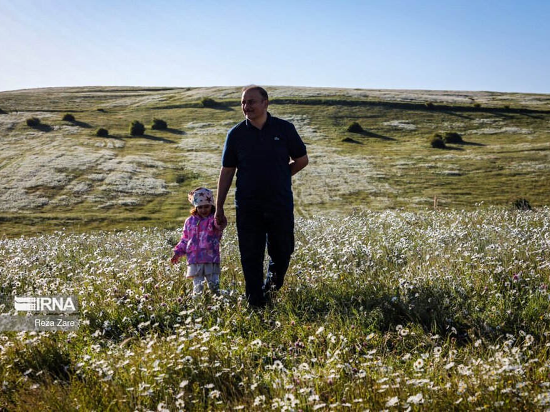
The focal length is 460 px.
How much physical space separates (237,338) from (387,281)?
2.34 metres

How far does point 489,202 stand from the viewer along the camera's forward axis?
24972 millimetres

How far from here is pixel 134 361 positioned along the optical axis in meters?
3.97

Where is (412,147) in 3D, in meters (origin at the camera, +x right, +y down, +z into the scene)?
(12.20, -5.20, 41.59)

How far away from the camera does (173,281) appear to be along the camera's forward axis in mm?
6016

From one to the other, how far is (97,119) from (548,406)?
57.2 meters

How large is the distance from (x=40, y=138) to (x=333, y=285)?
4469 cm

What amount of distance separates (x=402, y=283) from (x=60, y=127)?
165 feet

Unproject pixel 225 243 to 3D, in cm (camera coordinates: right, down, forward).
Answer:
(-103, 79, 971)

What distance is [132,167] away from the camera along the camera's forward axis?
34527mm

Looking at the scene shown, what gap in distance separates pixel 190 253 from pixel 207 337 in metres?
2.46

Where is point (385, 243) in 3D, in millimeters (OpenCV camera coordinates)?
(2027, 684, 8585)

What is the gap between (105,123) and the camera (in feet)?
170

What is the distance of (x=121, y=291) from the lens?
6079 mm

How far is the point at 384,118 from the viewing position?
5397 centimetres

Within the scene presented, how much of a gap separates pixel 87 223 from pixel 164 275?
18237 mm

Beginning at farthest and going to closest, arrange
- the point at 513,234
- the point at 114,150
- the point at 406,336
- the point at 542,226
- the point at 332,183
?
the point at 114,150 → the point at 332,183 → the point at 542,226 → the point at 513,234 → the point at 406,336

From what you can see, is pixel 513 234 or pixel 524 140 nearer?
pixel 513 234

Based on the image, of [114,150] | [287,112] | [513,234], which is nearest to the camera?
[513,234]

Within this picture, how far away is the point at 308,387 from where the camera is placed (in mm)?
3320

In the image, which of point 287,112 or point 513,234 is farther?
point 287,112

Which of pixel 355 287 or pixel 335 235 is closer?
pixel 355 287

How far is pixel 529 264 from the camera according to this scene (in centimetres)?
628
